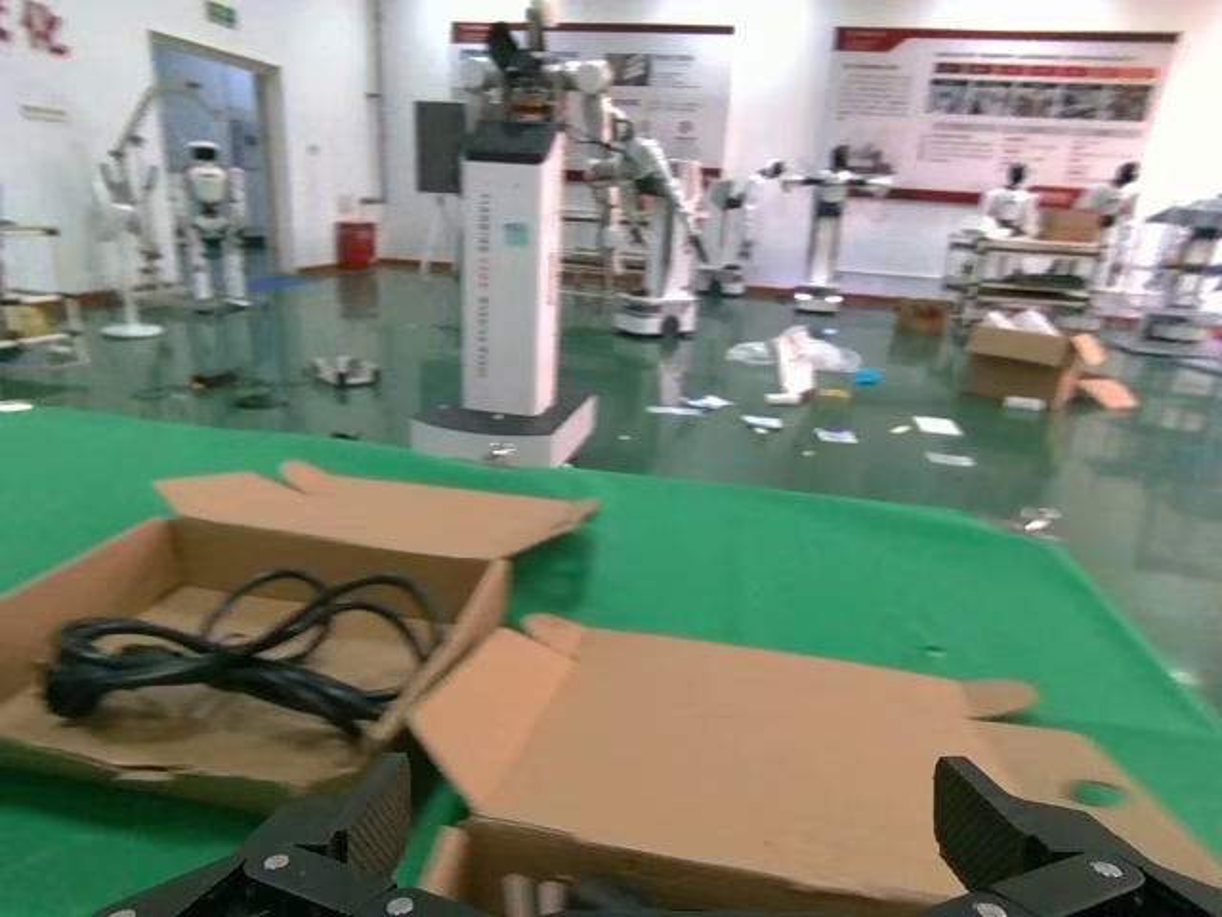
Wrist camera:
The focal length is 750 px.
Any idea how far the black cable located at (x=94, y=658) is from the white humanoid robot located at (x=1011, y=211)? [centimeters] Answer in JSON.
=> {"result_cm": 612.9}
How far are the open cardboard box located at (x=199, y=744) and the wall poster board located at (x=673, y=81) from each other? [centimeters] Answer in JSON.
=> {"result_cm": 661.4}
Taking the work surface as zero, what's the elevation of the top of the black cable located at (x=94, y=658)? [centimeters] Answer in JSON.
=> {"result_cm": 4.4}
